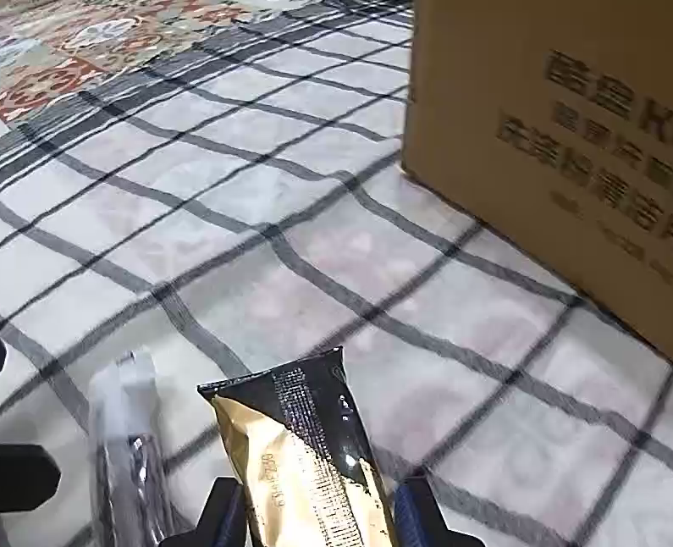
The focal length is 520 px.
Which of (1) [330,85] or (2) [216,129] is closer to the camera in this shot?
(2) [216,129]

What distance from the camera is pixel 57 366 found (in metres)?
0.173

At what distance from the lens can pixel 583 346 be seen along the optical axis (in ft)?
0.633

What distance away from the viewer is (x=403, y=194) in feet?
0.844

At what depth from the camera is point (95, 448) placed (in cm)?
14.9

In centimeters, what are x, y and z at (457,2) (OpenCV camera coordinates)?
(4.7, -10.8, 18.3)

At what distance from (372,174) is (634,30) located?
154 millimetres

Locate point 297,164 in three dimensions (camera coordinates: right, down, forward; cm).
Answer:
(-2.0, -5.9, 27.7)

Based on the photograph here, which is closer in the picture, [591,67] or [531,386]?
[591,67]

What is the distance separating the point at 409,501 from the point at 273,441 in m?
0.036

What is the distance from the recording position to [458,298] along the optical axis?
0.210 metres

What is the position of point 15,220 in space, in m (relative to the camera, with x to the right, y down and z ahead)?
(-0.178, -0.036, 0.253)

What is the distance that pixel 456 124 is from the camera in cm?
21.9

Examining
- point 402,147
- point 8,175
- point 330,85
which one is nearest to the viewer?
point 402,147

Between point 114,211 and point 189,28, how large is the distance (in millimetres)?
307

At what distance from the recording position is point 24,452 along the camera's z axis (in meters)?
0.098

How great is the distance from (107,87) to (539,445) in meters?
0.386

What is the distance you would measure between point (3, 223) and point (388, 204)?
0.212 meters

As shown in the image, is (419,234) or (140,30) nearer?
(419,234)

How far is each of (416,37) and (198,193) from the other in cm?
13.2

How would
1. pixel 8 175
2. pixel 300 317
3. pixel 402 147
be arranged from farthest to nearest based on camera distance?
pixel 8 175 → pixel 402 147 → pixel 300 317

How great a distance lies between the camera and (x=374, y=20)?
0.467 meters

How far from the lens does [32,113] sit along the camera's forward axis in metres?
0.359
